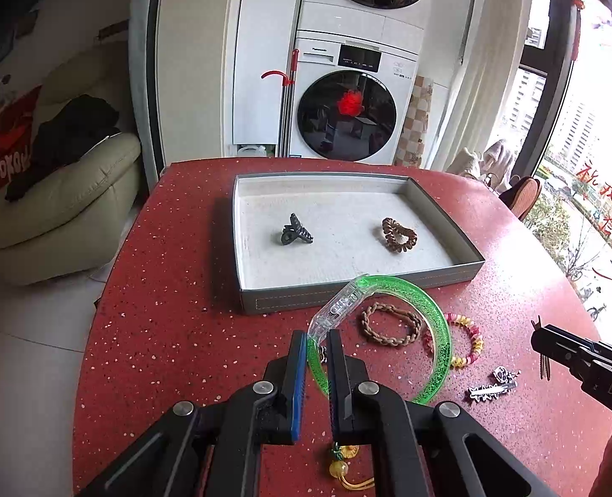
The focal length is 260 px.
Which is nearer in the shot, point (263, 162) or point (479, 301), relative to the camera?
point (479, 301)

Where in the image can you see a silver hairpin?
(493, 389)

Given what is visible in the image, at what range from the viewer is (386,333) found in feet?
0.753

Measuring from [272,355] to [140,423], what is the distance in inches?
5.25

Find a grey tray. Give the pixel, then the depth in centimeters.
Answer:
(342, 245), 31.0 centimeters

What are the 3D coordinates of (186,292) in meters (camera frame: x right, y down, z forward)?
(-0.123, 0.043, 0.244)

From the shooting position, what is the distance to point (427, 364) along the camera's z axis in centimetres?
20.6

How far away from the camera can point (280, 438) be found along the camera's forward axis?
0.058m

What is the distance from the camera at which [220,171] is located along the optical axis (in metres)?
0.444

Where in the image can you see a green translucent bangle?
[439, 320]

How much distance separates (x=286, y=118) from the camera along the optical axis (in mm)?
977

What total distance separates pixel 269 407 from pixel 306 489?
133mm

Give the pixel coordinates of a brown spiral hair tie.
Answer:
(399,235)

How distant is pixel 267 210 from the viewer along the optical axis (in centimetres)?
35.4

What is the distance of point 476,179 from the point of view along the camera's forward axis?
31.31 inches

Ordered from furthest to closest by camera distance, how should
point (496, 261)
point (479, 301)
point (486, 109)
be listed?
point (486, 109)
point (496, 261)
point (479, 301)

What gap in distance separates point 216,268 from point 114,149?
82.0cm

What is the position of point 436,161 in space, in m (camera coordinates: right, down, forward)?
(0.702, -0.487, 1.236)

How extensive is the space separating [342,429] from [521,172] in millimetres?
1378

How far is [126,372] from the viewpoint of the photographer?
6.76 inches

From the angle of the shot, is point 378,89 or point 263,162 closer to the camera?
point 263,162
